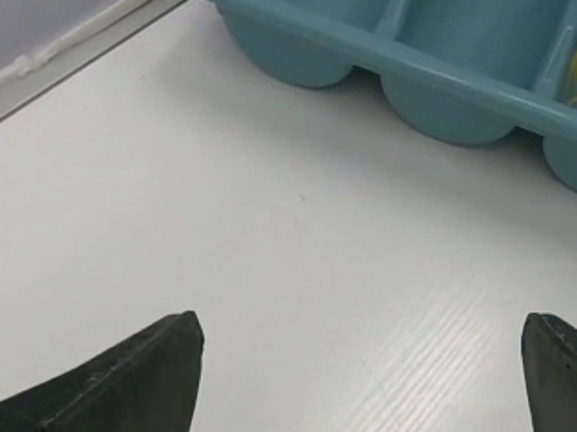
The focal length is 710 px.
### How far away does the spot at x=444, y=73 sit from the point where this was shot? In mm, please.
433 mm

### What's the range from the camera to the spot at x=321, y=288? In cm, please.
45.0 cm

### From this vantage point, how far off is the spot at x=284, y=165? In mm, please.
505 mm

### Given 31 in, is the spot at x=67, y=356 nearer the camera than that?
yep

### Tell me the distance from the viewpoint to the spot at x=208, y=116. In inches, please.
20.8 in

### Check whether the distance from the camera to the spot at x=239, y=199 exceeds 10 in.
yep

